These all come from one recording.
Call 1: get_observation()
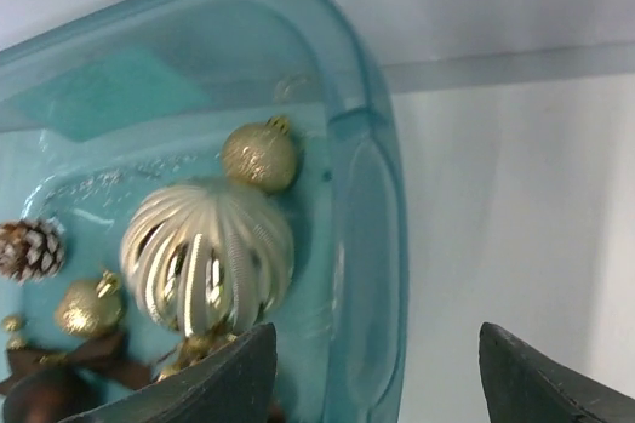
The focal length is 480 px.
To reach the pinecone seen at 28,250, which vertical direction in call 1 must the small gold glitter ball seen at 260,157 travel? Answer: down
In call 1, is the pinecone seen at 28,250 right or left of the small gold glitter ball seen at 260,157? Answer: left
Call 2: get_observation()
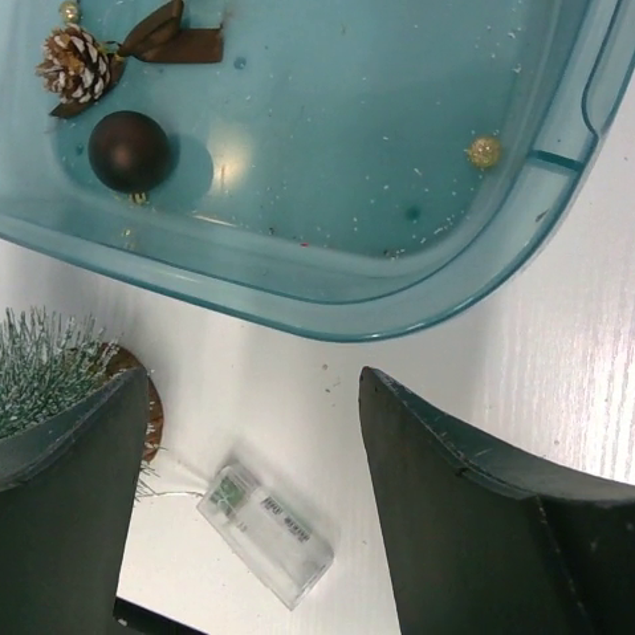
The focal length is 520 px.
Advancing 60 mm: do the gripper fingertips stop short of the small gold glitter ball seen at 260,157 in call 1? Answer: yes
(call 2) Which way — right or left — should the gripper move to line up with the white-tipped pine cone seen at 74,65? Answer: left
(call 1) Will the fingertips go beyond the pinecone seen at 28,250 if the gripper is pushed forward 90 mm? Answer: no
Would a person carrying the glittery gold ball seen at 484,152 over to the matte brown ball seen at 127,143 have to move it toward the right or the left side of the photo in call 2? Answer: left
